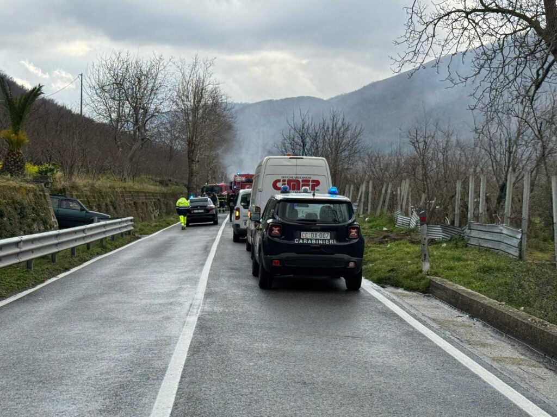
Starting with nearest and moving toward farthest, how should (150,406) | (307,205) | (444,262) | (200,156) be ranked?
(150,406)
(307,205)
(444,262)
(200,156)

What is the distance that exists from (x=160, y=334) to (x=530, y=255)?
33.4ft

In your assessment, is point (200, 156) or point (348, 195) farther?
point (200, 156)

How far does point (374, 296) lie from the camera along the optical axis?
9.84 m

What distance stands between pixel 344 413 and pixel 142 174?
5843 centimetres

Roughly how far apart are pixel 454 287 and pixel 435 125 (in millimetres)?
19342

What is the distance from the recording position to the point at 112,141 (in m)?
52.7

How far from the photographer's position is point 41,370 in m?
5.32

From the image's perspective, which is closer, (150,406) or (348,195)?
(150,406)

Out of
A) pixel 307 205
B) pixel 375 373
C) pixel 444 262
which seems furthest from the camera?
pixel 444 262

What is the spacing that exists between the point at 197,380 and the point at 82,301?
4.65 metres

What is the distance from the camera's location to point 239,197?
21531mm

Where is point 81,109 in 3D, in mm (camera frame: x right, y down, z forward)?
(-15194, -7607, 48125)

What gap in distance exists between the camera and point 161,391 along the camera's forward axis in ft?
15.5

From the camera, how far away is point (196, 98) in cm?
5766

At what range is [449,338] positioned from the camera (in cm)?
685

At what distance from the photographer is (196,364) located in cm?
552

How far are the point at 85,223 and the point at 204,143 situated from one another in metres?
37.5

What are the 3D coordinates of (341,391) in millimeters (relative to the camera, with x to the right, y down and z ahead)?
(483, 1408, 4805)

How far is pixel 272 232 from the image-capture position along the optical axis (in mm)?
10219

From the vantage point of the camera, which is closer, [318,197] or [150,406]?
[150,406]

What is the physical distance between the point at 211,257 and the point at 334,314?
8047mm

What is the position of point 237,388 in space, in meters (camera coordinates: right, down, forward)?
(-0.31, 1.39, 4.82)
